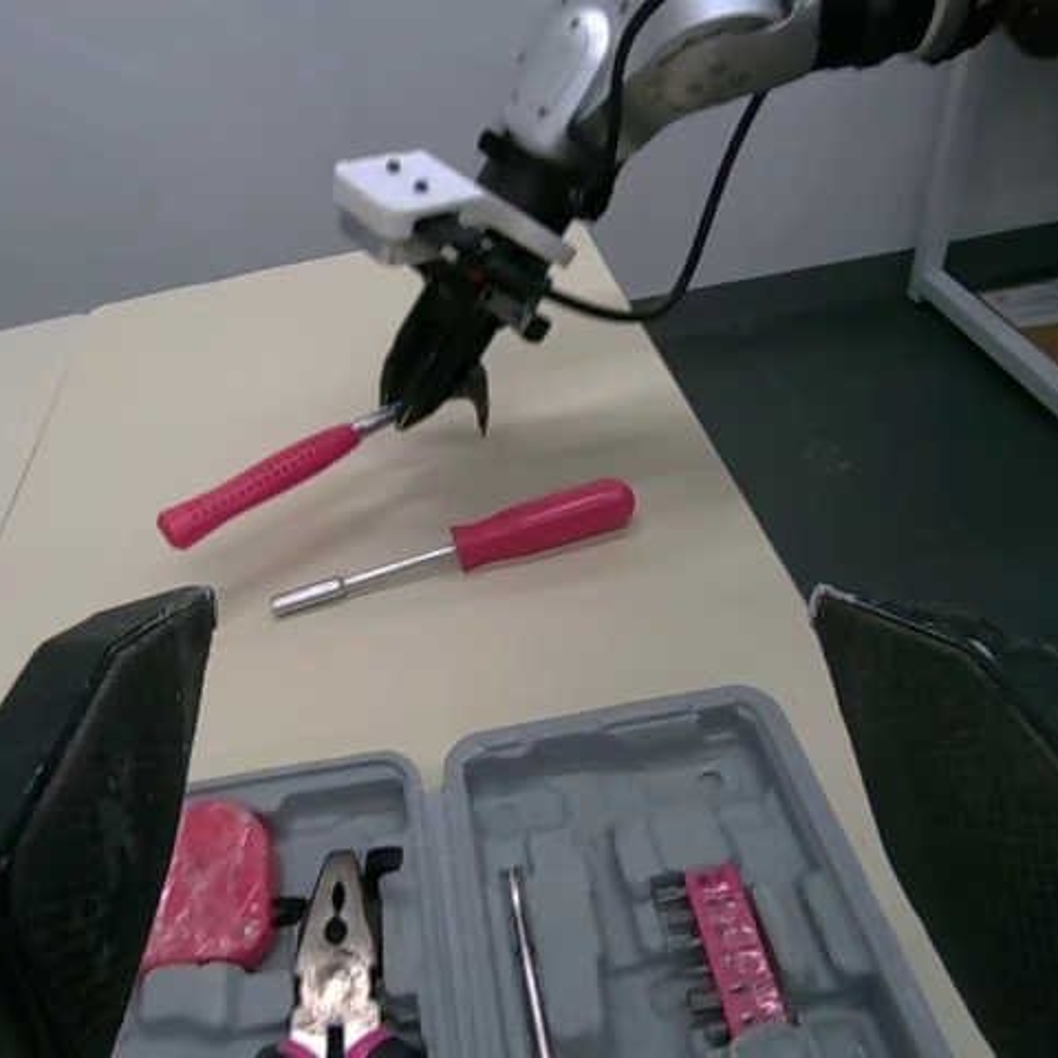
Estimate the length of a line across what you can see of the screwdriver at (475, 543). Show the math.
Actual span: about 17.2 cm
Edge pixels: (272, 603), (634, 497)
Span in the image = sqrt((634 - 272)^2 + (603 - 497)^2) = 377 px
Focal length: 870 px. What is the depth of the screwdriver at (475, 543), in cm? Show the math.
Depth = focal length * actual span / span in the image = 870 * 17.2 / 377 = 39.7 cm
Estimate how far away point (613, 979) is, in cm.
25.1
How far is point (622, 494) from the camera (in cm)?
39.7
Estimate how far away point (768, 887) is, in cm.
25.9
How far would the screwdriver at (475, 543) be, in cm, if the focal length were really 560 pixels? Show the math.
Depth = focal length * actual span / span in the image = 560 * 17.2 / 377 = 25.5 cm
